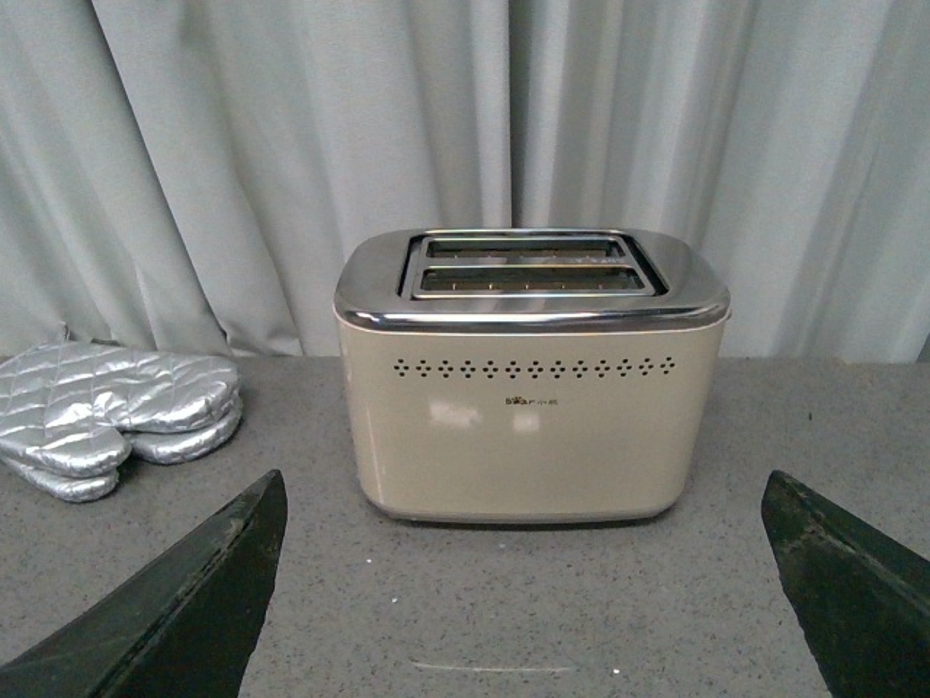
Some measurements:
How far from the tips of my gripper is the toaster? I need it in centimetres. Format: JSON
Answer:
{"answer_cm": 24.4}
